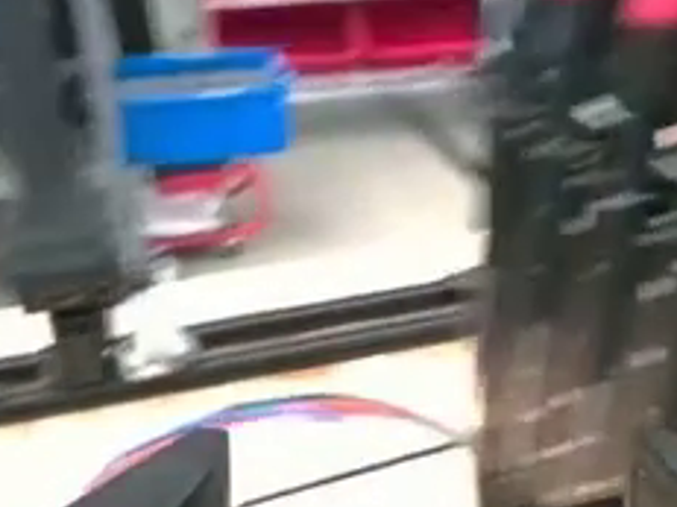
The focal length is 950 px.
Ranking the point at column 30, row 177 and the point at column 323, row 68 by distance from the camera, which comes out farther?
The point at column 323, row 68.

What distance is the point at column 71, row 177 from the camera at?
Approx. 0.67 m.

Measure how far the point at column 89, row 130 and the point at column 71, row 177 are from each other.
Approx. 2.07 m.

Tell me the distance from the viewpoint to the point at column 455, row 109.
Approx. 3.96 m.

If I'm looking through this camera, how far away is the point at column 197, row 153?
Approx. 2.76 m.

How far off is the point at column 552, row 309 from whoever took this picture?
Approx. 0.29 m.

